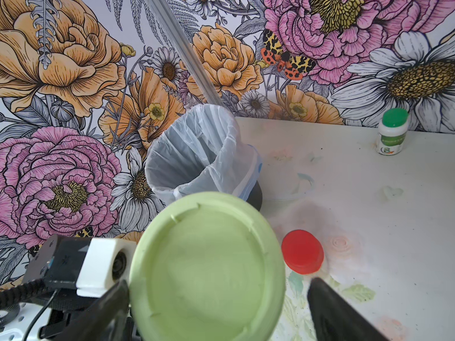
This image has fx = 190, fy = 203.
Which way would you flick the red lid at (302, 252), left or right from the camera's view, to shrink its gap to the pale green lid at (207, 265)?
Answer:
left
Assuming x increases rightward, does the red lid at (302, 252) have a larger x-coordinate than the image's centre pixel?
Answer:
yes
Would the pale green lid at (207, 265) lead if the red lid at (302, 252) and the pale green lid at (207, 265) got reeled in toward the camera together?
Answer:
yes
